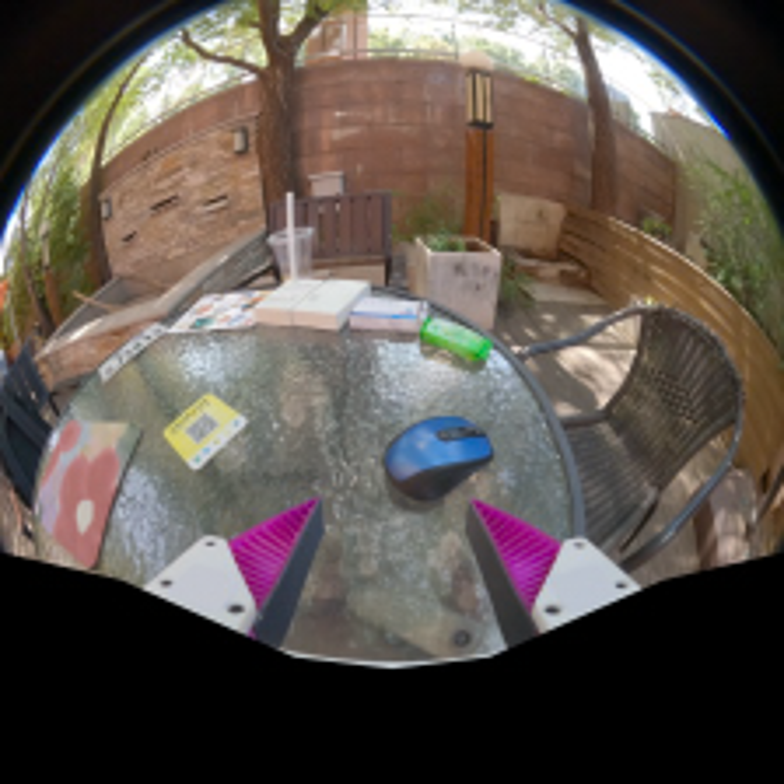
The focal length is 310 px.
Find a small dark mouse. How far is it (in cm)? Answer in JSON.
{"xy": [435, 456], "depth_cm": 22.1}
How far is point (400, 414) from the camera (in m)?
0.298
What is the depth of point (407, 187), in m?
2.671
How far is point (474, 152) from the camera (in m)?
1.488
